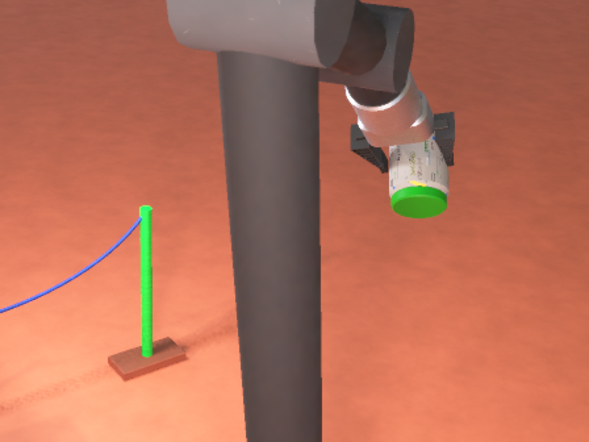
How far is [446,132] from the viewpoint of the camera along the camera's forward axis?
109.2 cm

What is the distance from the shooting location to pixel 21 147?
2120 millimetres

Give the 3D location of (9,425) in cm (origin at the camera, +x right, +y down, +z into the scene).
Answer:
(-37.7, 27.0, 123.3)

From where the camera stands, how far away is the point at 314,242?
2.189 feet

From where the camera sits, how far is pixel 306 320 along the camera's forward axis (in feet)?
2.300

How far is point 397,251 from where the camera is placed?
5.723 ft

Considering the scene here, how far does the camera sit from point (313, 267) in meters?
0.678

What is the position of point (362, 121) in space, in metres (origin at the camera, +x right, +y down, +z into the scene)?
(0.077, -0.114, 1.048)

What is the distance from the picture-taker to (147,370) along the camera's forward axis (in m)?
1.350

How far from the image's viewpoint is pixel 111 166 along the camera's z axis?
2.048 meters

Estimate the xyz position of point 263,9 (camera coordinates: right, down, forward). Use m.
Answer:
(-0.018, -0.122, 0.526)

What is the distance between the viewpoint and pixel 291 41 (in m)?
0.534
